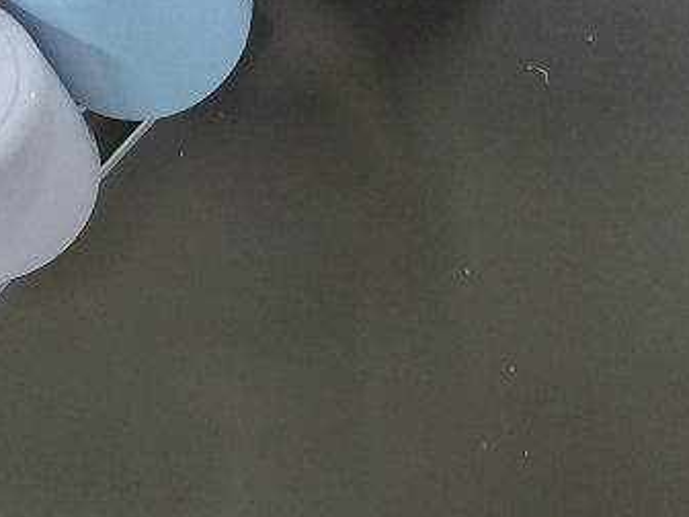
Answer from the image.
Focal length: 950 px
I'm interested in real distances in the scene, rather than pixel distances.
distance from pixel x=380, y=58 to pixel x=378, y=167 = 0.047 meters
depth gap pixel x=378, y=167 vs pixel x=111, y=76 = 0.125 meters
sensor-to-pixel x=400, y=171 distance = 0.412 meters
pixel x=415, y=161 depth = 0.413 meters
